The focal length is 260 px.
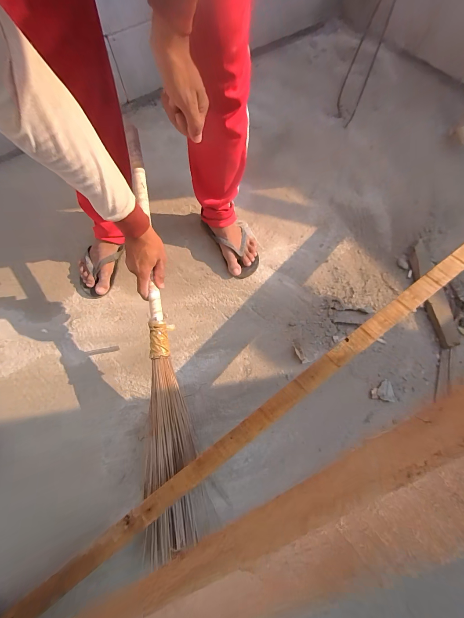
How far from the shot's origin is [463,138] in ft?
3.307

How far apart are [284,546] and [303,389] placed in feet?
1.130

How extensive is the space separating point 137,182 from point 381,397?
2.541 feet

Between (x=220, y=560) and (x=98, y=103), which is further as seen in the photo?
(x=98, y=103)

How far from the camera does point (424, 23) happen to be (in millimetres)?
1083

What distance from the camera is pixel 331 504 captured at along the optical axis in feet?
0.474

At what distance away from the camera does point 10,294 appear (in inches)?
29.13

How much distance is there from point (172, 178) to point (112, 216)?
643mm

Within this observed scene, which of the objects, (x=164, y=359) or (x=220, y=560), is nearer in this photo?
(x=220, y=560)

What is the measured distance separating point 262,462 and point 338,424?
0.700 feet

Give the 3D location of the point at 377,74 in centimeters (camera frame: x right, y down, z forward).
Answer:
(63.1, -102.0, 112.9)

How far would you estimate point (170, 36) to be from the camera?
0.337m

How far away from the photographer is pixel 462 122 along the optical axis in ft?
3.395

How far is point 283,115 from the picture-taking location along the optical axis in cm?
109.4

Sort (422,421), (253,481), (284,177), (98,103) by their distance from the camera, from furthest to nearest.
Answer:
(284,177) → (253,481) → (98,103) → (422,421)

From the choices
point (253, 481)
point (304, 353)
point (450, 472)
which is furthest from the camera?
point (304, 353)

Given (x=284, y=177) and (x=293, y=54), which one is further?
(x=293, y=54)

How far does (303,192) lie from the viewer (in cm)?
92.3

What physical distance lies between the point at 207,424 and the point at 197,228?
1.939 feet

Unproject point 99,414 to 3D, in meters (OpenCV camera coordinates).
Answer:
(-0.330, 0.262, 0.646)

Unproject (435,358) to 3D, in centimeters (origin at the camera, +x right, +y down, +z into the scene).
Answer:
(55.9, 13.7, 71.3)

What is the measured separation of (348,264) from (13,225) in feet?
3.835

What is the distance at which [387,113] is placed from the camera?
1.080 m
